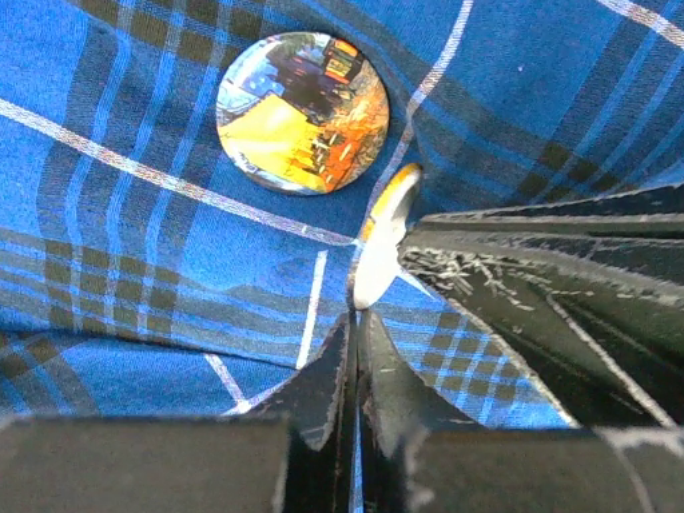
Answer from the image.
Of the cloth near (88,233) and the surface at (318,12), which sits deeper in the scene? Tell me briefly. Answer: the cloth near (88,233)
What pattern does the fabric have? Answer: It has a plaid pattern of dark bands and thin white and light blue lines on blue.
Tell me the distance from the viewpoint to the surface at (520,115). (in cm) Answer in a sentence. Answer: The surface at (520,115) sits about 13.4 cm away.
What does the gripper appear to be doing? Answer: It seems to be gripping or handling a small white and yellow object over the cloth.
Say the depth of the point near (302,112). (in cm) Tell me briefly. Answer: 13.2 cm from the camera.
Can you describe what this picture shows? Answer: Dark gripper jaws reach in over a blue checked cloth and meet at a small white and yellow object. A round, glossy badge-like disc with a colourful picture lies on the cloth nearby. The cloth is slightly wrinkled and fills the background.
